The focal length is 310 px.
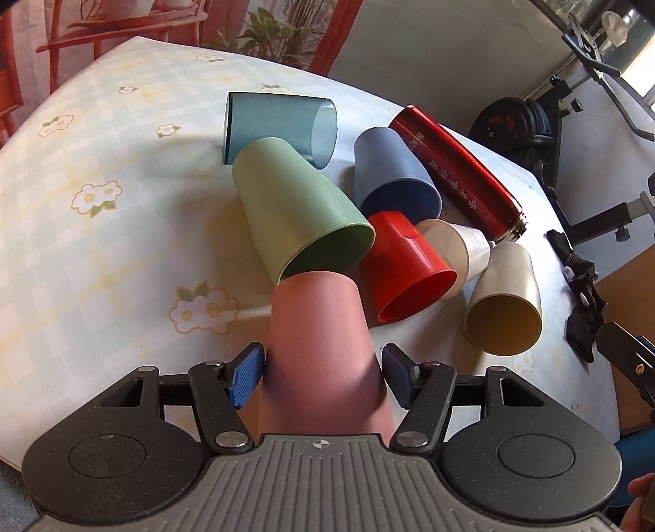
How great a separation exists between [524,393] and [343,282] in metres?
0.097

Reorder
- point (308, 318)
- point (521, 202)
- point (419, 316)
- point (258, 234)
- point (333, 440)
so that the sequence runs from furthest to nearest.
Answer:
point (521, 202) → point (419, 316) → point (258, 234) → point (308, 318) → point (333, 440)

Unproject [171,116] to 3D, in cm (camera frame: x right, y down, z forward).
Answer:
(-15.1, -16.1, 24.6)

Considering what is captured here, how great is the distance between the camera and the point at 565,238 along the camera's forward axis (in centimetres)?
41.0

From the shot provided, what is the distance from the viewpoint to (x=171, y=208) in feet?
0.659

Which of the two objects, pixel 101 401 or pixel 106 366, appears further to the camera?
pixel 106 366

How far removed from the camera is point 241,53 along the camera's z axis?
2.227ft

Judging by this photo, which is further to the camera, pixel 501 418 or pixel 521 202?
pixel 521 202

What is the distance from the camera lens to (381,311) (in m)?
0.192

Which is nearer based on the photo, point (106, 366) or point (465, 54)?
point (106, 366)

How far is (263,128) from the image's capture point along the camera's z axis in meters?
0.205

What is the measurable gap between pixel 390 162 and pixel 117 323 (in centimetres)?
22.0

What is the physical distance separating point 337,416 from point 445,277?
5.09 inches

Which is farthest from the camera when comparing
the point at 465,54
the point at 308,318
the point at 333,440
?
the point at 465,54

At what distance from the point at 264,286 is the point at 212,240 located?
5.0cm

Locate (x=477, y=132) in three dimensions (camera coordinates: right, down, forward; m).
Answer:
(0.697, -0.654, 1.137)

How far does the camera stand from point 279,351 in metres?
0.127

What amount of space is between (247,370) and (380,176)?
0.165 metres

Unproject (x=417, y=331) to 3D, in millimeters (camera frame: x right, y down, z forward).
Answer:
(72, 41, 225)

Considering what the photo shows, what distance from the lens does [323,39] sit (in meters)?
0.748

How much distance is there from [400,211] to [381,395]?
0.148m

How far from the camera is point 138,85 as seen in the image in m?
0.254

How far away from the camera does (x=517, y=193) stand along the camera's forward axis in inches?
16.75
